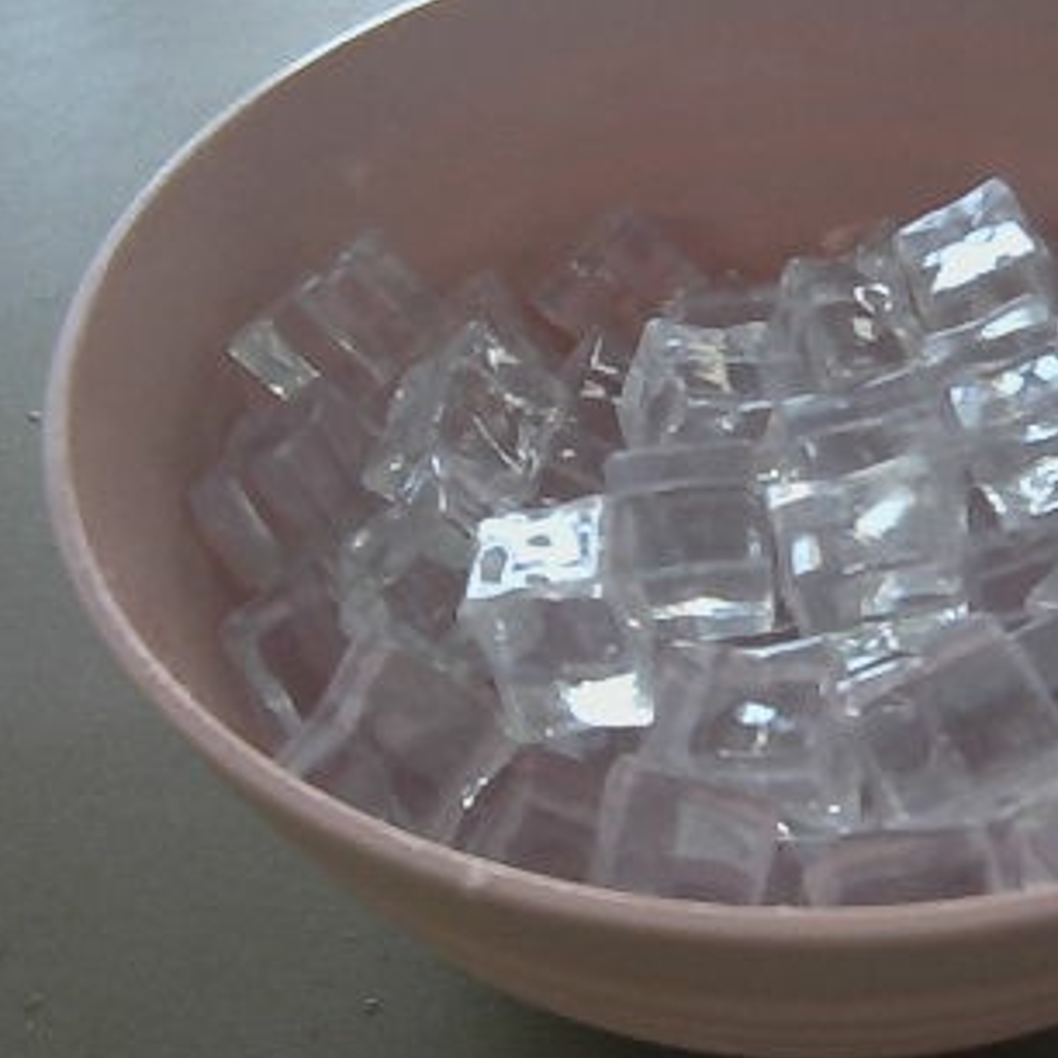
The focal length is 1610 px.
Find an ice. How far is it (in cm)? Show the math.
Position in the image: (693, 534)
Edge pixels: (611, 544), (770, 538)
Size in the image = sqrt((770 - 611)**2 + (544 - 538)**2) = 159 px
True size ~ 2.3 cm
Distance = focal length * true size / size in the image = 1610 * 2.3 / 159 = 23.3 cm
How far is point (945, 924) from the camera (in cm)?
14.8
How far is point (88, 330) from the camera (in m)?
0.218
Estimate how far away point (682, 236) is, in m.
0.300
